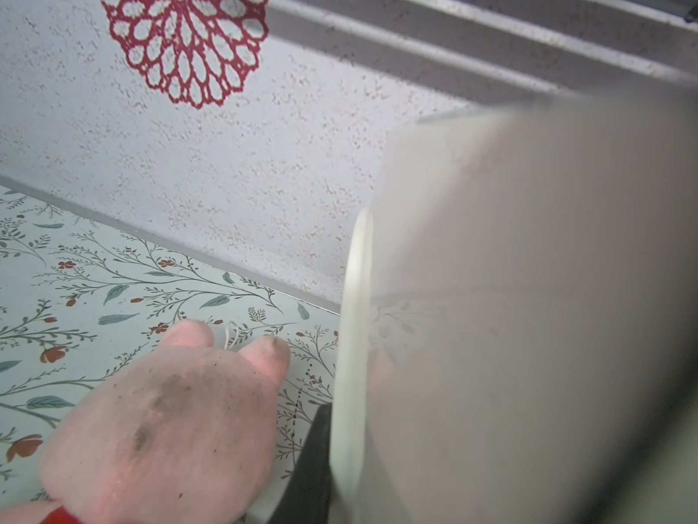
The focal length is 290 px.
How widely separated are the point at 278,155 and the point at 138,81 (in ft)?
0.647

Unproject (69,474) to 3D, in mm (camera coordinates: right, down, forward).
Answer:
(-128, 91, 139)

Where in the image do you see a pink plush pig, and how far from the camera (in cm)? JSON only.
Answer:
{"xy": [166, 417], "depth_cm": 15.1}

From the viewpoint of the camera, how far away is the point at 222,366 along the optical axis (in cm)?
18.3

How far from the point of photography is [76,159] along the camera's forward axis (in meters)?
0.436

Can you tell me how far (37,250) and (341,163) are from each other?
14.13 inches

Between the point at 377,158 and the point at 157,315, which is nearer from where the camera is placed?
the point at 157,315

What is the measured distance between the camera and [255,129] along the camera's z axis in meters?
0.367

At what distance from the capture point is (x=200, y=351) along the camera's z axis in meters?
0.189

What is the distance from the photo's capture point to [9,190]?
0.419 metres

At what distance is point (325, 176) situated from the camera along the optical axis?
0.373 m

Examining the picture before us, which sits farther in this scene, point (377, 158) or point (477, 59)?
point (377, 158)

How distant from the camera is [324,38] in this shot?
31.1 cm

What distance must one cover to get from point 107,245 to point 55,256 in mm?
50

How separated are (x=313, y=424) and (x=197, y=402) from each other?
0.109m

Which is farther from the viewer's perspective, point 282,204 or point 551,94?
point 282,204

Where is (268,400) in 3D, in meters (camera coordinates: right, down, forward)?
(-0.051, 0.083, 0.191)

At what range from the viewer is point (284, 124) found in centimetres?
35.7
